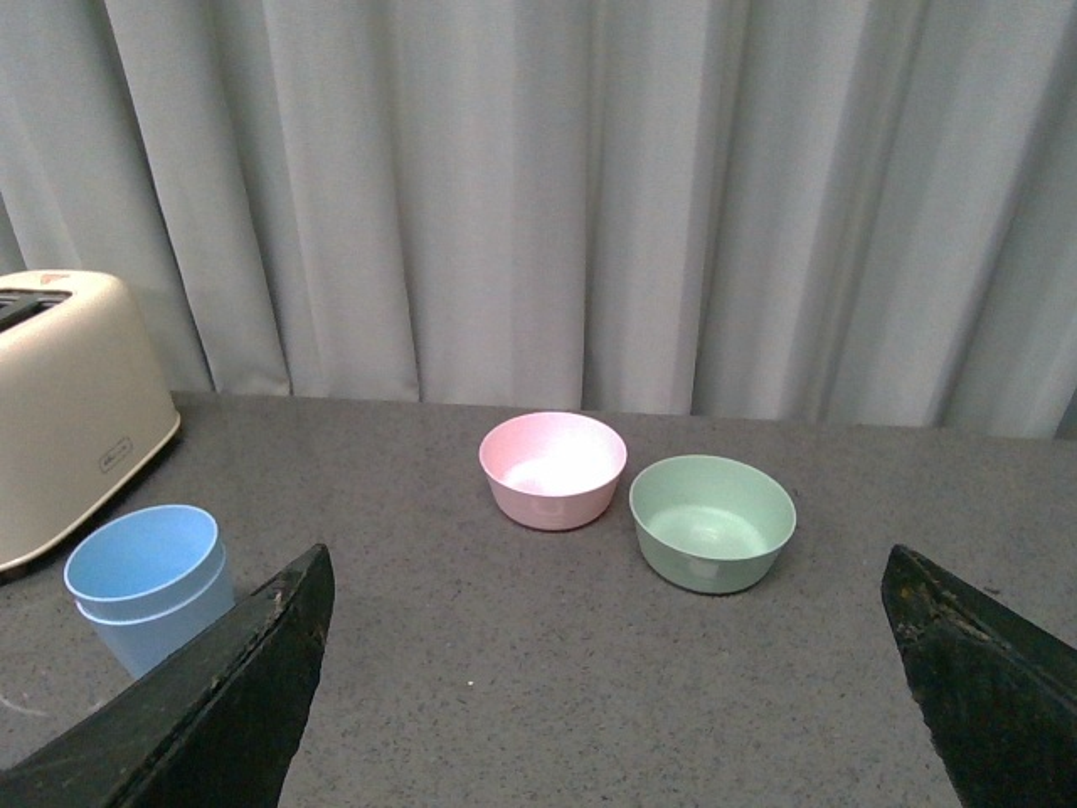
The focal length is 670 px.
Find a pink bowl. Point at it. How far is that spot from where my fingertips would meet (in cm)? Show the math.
Where the fingertips would meet: at (592, 562), depth ~ 10.0 cm
Pink bowl: at (551, 463), depth ~ 60.9 cm
Forward = object depth - fingertip depth = 60.9 - 10.0 = 50.9 cm
Right of the fingertips ~ 0.3 cm
Down from the fingertips ~ 2.4 cm
Distance = sqrt(forward**2 + right**2 + down**2) = sqrt(50.9**2 + 0.3**2 + 2.4**2) = 51.0 cm
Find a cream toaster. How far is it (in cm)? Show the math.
Pixel: (88, 411)
Edges: (90, 271), (90, 514)
Size in pixels = 514 - 271 = 243 px
True size ~ 20.8 cm
Depth = focal length * true size / size in pixels = 670 * 20.8 / 243 = 57.3 cm
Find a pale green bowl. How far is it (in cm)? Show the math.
Pixel: (716, 520)
Edges: (636, 524), (795, 524)
Size in pixels = 795 - 636 = 159 px
True size ~ 11.6 cm
Depth = focal length * true size / size in pixels = 670 * 11.6 / 159 = 48.9 cm
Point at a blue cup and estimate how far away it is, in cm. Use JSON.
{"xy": [143, 571], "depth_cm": 40.1}
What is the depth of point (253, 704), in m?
0.076
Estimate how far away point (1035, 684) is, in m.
0.072
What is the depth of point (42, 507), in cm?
49.8
